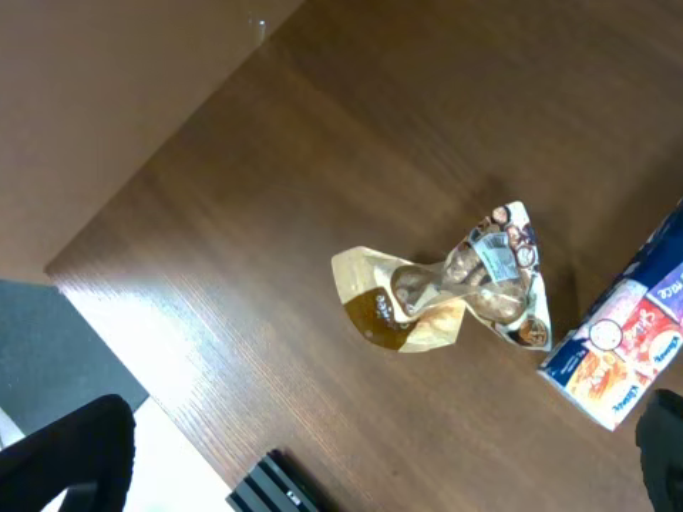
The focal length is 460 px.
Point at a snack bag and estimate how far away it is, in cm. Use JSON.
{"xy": [404, 299], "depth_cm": 43.7}
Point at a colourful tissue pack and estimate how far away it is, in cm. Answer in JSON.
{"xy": [604, 364], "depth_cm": 39.3}
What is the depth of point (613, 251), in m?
0.469
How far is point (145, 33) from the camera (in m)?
0.453
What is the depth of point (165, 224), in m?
0.542
